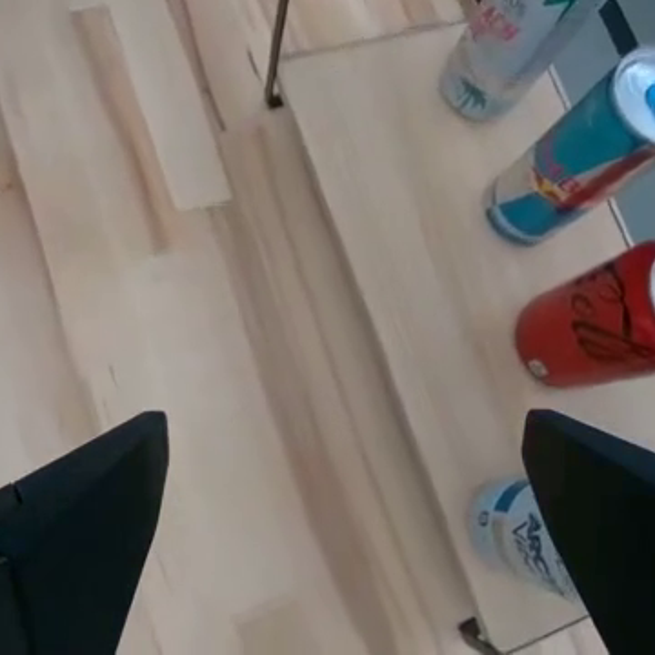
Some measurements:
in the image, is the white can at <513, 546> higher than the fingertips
No.

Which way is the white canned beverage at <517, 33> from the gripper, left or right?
Should be right.

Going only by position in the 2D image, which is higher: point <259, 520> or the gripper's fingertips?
In the 2D image, the gripper's fingertips appear higher than point <259, 520>.

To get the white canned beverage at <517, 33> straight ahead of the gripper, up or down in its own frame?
Move the gripper up.

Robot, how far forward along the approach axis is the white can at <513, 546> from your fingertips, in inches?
6 in.

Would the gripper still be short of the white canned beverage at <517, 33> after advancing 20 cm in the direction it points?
yes

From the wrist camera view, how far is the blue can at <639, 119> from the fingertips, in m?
0.25 m.

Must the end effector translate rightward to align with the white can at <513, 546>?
yes

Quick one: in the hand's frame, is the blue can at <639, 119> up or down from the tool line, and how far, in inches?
Shift 2 in up.

